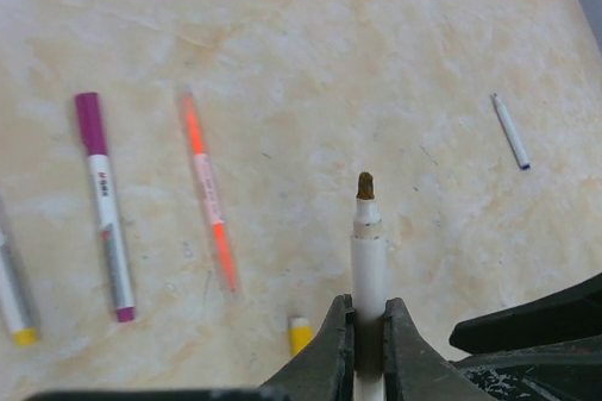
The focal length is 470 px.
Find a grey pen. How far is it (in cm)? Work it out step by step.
Location: (509, 131)
Opposite edges: (495, 93), (526, 169)
Apparent size = √((526 − 495)² + (169 − 93)²) = 82 px
Real size ≈ 8.6 cm
Distance = focal length × real size ÷ apparent size = 470 × 8.6 ÷ 82 = 49.3 cm
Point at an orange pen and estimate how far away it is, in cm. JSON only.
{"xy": [211, 192], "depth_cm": 30.4}
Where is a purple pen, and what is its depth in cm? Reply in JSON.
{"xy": [106, 208], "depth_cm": 26.8}
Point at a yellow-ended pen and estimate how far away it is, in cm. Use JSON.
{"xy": [5, 268], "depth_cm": 23.7}
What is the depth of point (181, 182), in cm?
30.3
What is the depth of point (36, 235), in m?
0.255
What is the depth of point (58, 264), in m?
0.258
